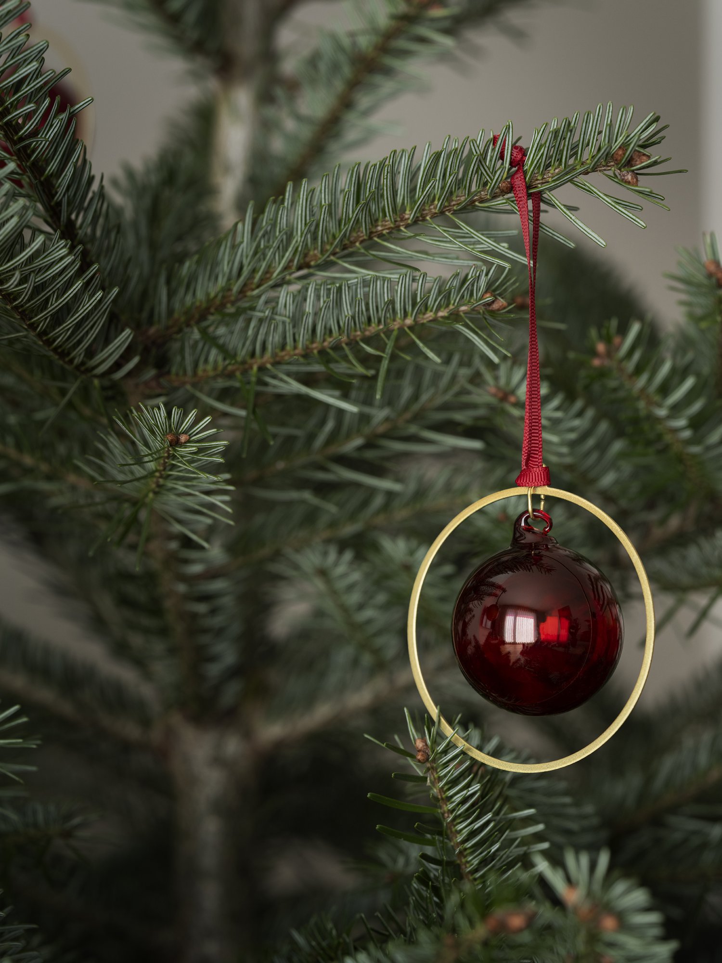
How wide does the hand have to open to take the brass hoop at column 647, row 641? 0.102 metres
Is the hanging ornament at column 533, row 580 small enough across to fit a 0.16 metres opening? Yep
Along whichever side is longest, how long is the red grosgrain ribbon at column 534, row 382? 0.122 metres
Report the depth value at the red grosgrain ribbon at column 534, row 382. 0.433 metres
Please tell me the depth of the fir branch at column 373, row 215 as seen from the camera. 0.414 metres
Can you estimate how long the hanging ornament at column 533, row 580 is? 0.216 metres
